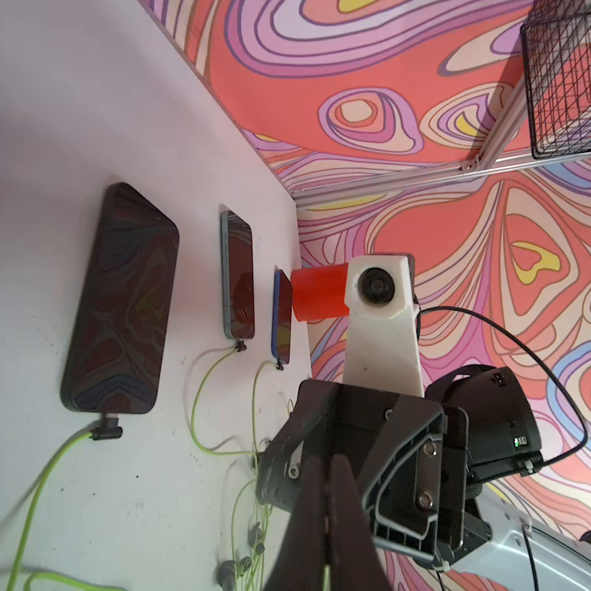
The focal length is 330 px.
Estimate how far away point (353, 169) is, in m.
0.750
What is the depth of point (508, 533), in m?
0.285
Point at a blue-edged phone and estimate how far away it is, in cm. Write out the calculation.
Position in the image: (282, 284)
Edge pixels: (280, 361), (284, 273)
Size in pixels = √((284 - 280)² + (361 - 273)²) = 88 px
Actual size ≈ 15.1 cm
Depth = focal length × actual size / size in pixels = 330 × 15.1 / 88 = 56.6 cm
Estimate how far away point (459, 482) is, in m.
0.168
